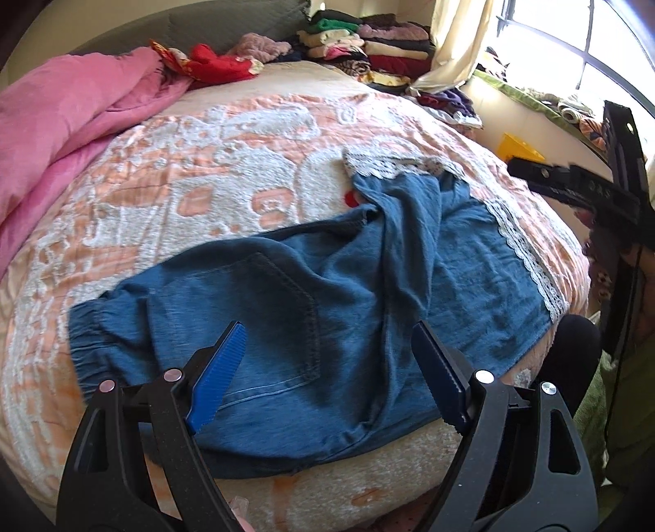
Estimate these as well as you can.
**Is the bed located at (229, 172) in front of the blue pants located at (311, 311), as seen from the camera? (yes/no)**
no

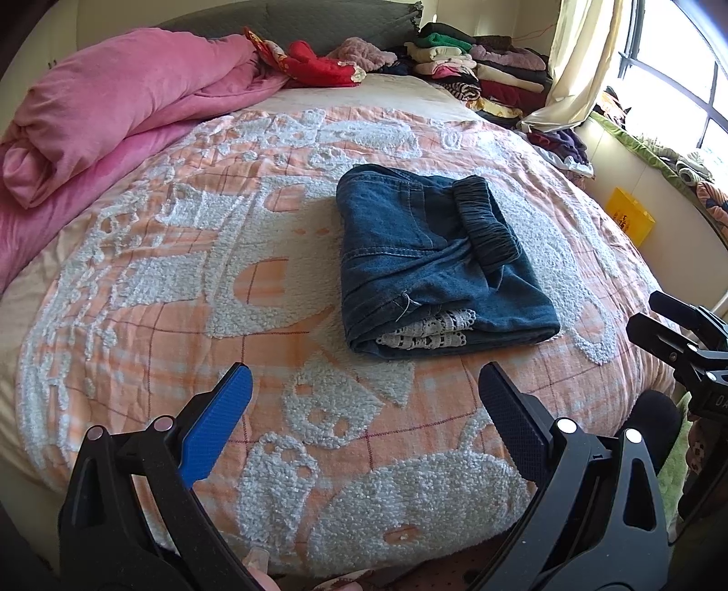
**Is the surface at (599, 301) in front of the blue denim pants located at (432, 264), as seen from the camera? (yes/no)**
no

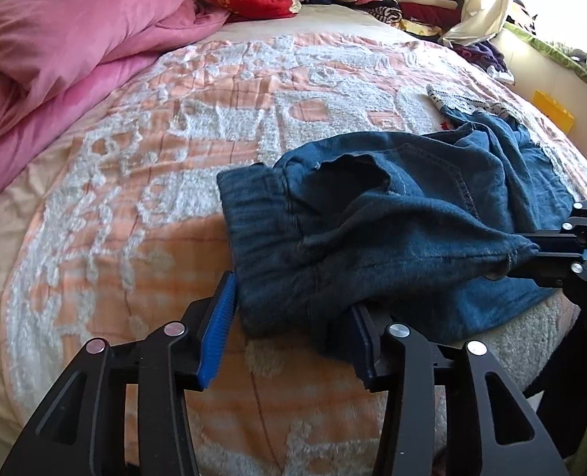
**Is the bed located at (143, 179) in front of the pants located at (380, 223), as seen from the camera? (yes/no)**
no

